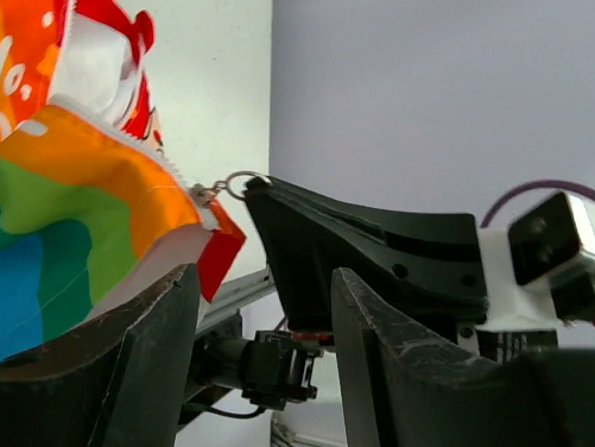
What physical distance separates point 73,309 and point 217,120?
1.447 feet

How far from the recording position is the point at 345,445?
2.741ft

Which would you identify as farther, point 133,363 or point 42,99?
point 42,99

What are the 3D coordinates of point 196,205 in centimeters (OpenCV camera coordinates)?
(-4.5, -0.8, 20.6)

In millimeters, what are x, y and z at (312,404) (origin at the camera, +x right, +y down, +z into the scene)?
(29, 340, 879)

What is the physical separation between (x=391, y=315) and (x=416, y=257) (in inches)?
5.34

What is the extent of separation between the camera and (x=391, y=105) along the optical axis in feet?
2.60

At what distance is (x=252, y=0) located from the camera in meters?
0.70

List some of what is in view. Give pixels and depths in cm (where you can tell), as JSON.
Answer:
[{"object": "small metal ring", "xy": [229, 183]}, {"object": "red tag", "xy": [220, 249], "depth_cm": 22.1}]

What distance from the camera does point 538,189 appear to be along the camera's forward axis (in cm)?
72.8

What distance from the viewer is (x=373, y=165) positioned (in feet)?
2.65

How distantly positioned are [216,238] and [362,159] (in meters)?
0.63

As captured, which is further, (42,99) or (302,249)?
(42,99)

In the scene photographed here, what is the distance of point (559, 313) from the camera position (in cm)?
23.8

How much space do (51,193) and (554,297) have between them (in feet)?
0.81

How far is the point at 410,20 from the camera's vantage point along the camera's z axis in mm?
772

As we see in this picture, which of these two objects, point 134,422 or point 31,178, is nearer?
point 134,422

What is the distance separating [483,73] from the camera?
0.74 m
